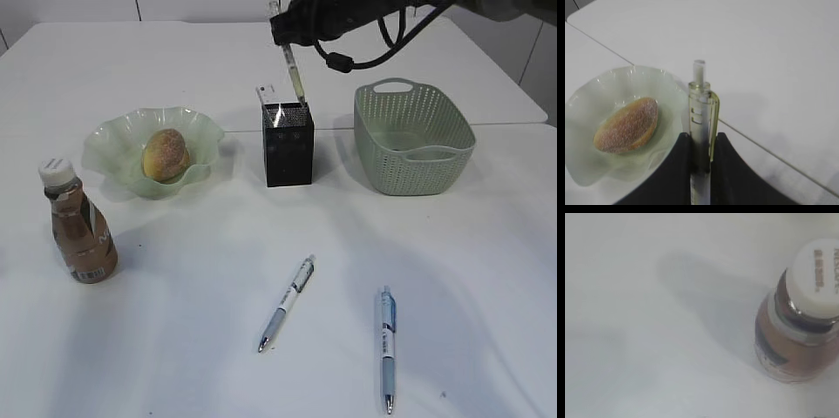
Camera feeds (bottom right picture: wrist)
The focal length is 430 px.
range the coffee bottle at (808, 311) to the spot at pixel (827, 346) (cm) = 5
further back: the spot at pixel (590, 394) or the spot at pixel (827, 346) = spot at pixel (590, 394)
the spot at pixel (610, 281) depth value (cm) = 36
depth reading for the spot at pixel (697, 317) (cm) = 35
